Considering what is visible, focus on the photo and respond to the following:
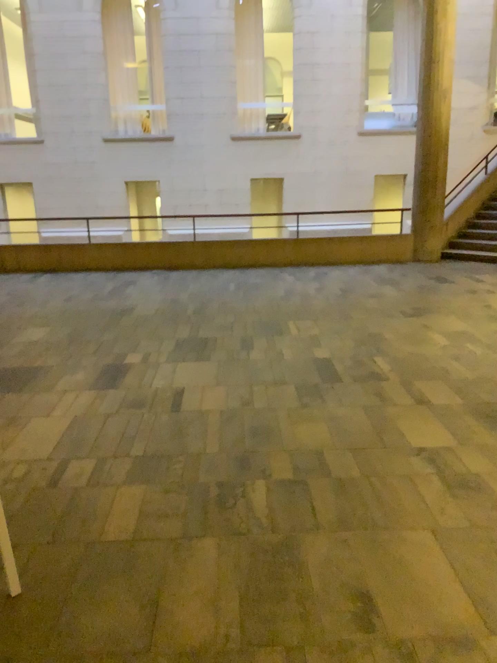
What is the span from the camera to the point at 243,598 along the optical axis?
2.06m

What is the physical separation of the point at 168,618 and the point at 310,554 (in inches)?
25.2

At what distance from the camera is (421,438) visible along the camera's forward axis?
3279 millimetres

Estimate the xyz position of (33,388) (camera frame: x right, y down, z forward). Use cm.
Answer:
(-159, 48, 412)

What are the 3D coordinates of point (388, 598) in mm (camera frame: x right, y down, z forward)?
(520, 1011, 2043)

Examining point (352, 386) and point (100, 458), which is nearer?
point (100, 458)

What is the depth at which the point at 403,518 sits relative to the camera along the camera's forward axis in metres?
2.52

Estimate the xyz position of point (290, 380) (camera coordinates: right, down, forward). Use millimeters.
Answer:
(322, 428, 4195)

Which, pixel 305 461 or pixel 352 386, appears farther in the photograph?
pixel 352 386

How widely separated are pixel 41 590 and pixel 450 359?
3480 millimetres

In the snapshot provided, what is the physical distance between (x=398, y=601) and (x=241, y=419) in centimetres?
171

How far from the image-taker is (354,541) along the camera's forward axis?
2369mm

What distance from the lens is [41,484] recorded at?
9.34ft

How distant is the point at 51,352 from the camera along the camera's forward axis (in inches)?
189

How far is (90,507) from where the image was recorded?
8.65ft

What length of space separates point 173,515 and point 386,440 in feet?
4.46

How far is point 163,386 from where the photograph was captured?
4.12 m

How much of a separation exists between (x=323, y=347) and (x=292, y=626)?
3092 millimetres

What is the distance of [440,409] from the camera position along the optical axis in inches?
144

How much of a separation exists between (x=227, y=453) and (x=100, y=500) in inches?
30.1
